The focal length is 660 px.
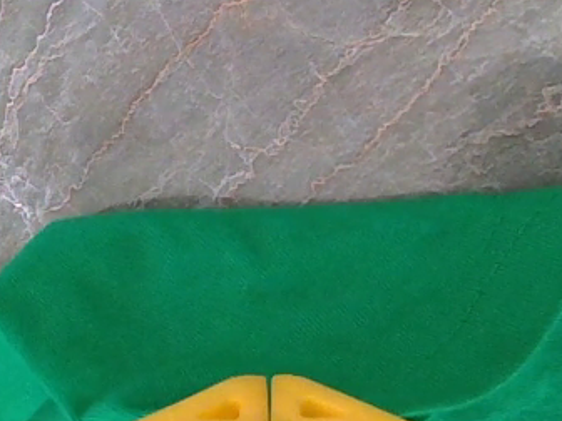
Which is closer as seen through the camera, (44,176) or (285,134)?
(285,134)

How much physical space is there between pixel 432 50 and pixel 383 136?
0.81 inches

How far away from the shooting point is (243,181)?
0.505 feet

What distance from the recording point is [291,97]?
0.481 feet

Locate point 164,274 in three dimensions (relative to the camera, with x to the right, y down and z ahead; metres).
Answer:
(-0.028, 0.016, 0.161)

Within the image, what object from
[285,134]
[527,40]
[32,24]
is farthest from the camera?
[32,24]

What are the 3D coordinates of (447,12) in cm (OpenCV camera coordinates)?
(3.4, -4.1, 13.2)

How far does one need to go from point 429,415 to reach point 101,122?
0.10m

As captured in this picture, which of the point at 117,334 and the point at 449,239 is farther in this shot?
the point at 117,334

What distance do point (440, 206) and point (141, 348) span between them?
82 millimetres

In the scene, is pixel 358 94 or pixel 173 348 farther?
pixel 173 348

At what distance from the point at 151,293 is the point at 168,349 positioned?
1.5cm

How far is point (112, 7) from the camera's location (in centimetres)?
16.0

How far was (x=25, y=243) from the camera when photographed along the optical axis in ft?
0.59

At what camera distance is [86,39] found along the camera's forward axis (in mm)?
164

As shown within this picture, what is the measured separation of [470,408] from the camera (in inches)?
5.56

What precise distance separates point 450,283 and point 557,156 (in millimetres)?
34

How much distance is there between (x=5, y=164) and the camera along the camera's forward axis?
17.9 centimetres

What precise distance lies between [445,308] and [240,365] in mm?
51

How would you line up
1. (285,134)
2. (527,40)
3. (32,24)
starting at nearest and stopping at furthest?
(527,40)
(285,134)
(32,24)

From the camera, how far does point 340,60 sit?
0.14m

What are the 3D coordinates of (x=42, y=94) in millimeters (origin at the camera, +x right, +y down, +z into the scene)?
(-64, -31, 171)

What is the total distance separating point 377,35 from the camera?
0.14 metres
